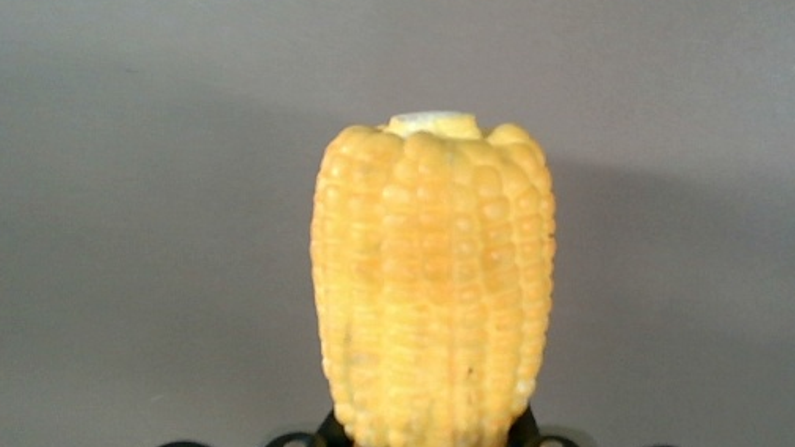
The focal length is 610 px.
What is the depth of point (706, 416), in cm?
26.8
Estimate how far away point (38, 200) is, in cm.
25.6
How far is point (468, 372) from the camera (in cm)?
12.0
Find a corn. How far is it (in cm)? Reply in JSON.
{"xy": [435, 208], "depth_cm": 11.6}
